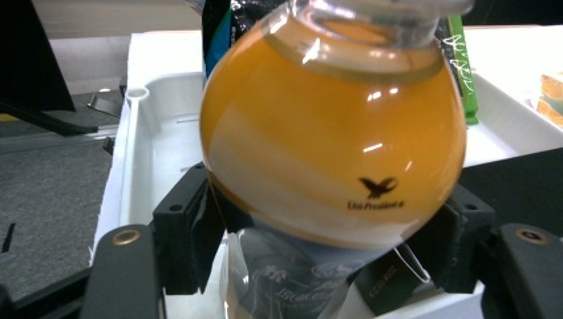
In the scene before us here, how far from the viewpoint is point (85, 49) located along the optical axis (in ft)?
4.14

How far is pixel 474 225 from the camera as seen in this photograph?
0.220ft

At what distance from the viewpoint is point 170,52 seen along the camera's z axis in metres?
0.33

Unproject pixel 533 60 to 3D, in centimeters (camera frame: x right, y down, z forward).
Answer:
(37.1, -14.7, 42.2)

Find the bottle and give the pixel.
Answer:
(332, 133)

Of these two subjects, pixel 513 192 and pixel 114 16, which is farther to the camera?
pixel 114 16

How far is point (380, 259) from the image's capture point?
0.431 feet

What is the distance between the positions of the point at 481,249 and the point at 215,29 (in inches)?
6.22

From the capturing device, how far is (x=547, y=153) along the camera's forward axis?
16.8 cm

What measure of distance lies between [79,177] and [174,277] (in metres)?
1.16

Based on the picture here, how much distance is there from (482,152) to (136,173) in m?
0.28

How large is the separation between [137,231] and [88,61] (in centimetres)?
157.0

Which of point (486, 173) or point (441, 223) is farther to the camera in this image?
point (486, 173)

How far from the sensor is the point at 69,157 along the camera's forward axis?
1058mm

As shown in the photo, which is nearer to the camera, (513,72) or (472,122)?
(472,122)

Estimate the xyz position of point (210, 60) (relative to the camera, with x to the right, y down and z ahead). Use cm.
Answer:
(-4.1, -5.8, 16.7)

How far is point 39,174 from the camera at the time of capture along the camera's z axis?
0.99 meters

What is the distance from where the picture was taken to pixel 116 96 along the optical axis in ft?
4.47
